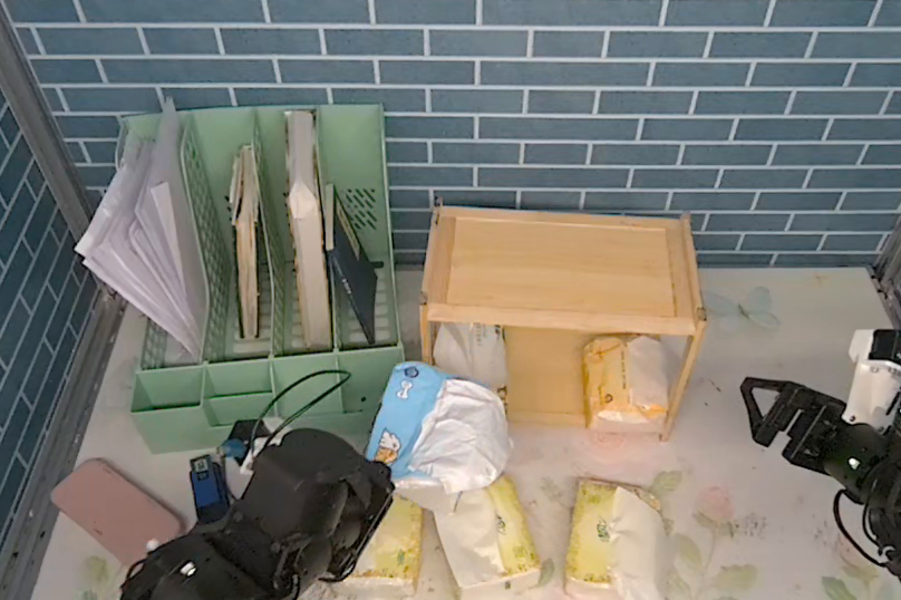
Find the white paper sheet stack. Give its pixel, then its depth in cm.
(148, 235), 90.3 cm
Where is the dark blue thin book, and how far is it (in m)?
(356, 278), 1.044 m
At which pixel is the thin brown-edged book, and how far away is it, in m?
(246, 181), 1.031 m
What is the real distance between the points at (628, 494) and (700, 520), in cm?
10.4
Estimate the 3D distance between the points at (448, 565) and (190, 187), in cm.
55.1
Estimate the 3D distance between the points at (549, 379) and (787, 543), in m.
0.342
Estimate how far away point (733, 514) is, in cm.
98.8
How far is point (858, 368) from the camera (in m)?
0.747
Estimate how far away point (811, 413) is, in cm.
73.9
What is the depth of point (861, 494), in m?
0.705
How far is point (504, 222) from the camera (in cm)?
100.0
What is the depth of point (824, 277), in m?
1.249
